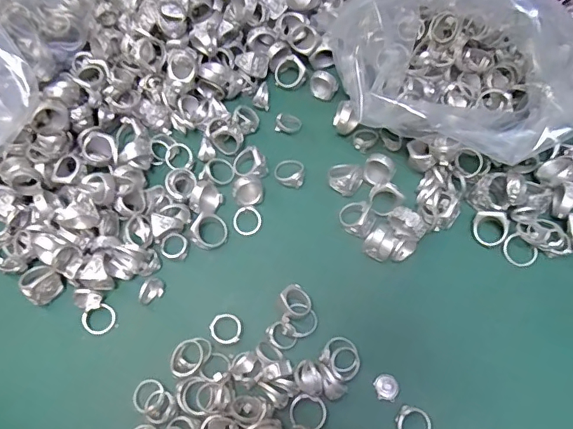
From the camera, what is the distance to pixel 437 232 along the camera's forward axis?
0.377m

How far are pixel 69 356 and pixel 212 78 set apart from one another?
242 millimetres

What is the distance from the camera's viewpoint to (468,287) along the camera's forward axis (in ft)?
1.185

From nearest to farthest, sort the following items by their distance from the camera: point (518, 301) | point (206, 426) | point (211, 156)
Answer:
point (206, 426)
point (518, 301)
point (211, 156)

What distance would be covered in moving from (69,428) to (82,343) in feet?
0.182

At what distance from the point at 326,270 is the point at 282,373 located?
0.282ft

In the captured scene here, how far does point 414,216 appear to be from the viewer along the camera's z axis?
0.360 m

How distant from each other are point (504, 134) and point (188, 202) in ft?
0.770

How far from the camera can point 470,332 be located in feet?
1.146

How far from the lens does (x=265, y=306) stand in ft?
1.181

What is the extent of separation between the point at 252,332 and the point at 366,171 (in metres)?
0.152

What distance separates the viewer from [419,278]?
1.198ft

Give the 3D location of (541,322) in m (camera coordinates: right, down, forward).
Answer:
(0.180, 0.076, 0.350)

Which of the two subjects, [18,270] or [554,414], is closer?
[554,414]

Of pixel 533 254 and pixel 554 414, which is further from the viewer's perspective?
pixel 533 254

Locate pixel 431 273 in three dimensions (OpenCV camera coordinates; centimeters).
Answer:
(10.7, 4.4, 36.6)

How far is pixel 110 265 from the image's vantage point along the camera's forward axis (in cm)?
36.1

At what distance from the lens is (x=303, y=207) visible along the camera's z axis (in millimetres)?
392

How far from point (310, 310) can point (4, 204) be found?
0.798 ft

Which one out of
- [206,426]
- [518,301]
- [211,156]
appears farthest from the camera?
[211,156]

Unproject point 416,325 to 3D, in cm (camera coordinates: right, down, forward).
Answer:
(9.2, 7.9, 35.3)

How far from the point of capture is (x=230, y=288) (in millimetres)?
366
